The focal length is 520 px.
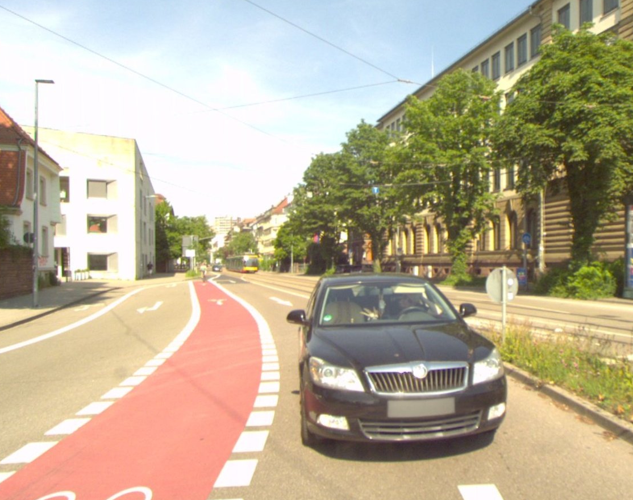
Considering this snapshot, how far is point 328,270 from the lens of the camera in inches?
2609

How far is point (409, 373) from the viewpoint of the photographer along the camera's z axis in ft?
12.9

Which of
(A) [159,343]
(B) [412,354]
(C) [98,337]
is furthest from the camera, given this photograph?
(C) [98,337]

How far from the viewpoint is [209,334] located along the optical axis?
13.2 metres

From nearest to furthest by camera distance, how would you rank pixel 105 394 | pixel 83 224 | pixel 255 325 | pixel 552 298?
pixel 105 394
pixel 255 325
pixel 552 298
pixel 83 224

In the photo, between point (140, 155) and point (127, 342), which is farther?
point (140, 155)

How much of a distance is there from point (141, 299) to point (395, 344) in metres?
23.3

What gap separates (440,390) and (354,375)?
68 cm

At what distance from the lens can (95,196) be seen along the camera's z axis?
5156cm

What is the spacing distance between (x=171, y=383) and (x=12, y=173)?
85.3 ft

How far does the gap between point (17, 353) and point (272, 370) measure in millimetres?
6317

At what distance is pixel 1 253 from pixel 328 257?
44.8 m

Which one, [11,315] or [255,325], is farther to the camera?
[11,315]

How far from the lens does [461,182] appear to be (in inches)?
1552

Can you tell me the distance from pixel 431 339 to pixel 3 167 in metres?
30.2

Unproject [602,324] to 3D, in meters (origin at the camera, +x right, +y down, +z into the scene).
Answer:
(7.70, 1.98, 13.03)

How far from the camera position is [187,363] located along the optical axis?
369 inches

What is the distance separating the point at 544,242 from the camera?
33334mm

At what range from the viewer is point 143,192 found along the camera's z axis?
59987mm

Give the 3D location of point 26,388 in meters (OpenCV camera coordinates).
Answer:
(-4.15, 2.03, 7.94)

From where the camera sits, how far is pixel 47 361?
10.3 meters

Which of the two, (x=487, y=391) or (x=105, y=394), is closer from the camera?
(x=487, y=391)

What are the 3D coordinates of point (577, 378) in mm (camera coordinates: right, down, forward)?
(3014, 1474, 5596)
